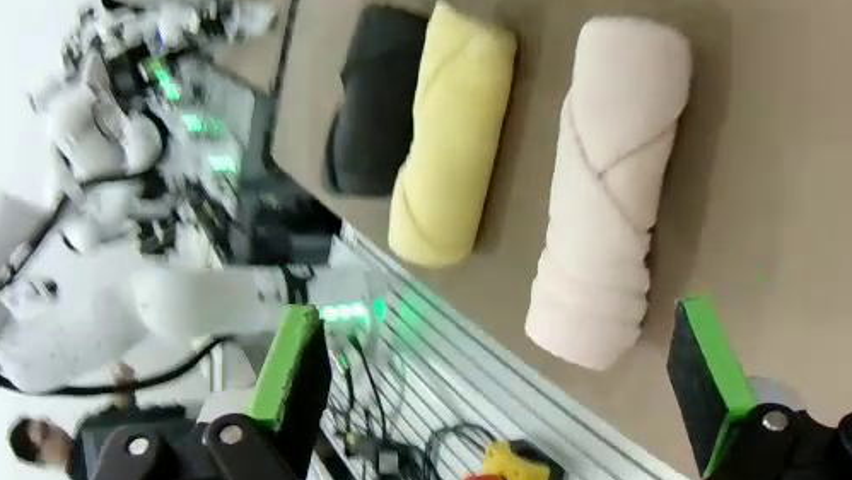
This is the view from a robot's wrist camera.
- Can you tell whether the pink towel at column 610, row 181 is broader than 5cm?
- Yes.
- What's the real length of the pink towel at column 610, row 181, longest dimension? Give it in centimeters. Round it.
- 22cm.
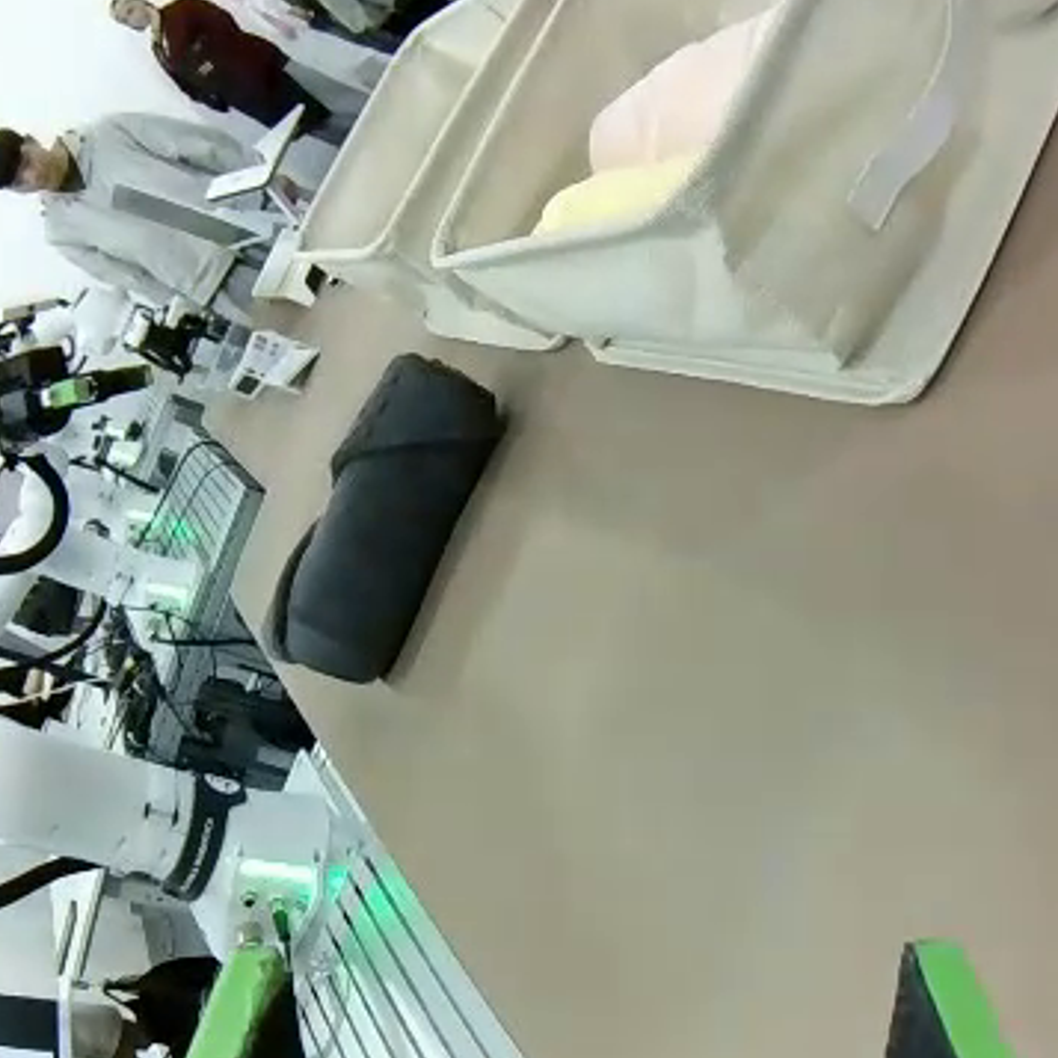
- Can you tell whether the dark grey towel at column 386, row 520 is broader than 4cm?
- Yes.
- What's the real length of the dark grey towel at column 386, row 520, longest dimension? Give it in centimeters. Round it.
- 21cm.
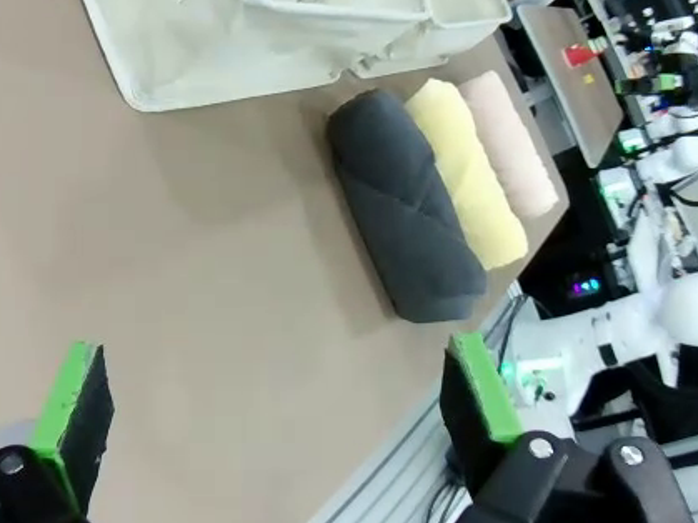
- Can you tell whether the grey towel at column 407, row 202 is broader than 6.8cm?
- Yes.
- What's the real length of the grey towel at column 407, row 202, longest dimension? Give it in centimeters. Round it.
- 21cm.
